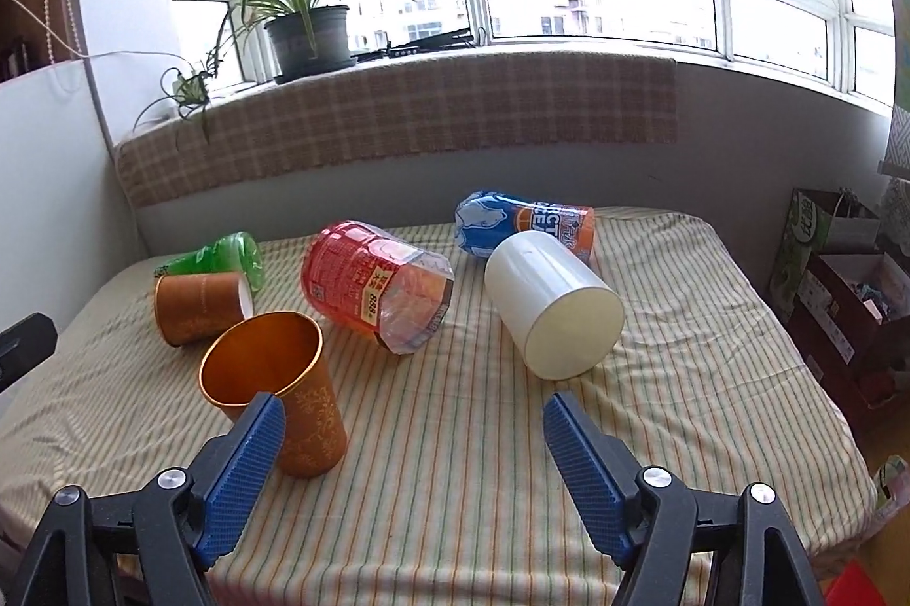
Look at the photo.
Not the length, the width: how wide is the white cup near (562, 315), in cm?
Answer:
approx. 7 centimeters
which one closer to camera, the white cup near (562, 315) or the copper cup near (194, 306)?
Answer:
the white cup
